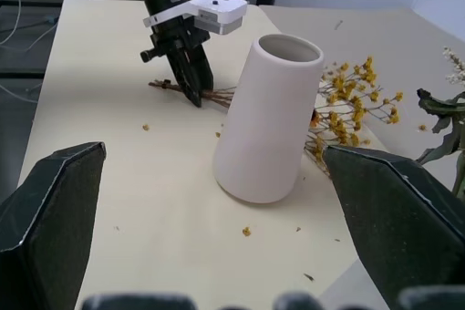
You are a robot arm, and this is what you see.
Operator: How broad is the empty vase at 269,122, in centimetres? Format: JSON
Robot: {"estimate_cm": 6.9}
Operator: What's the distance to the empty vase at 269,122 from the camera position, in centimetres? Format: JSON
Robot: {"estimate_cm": 28.4}
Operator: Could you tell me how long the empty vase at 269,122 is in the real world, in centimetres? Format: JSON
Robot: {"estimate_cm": 14.8}
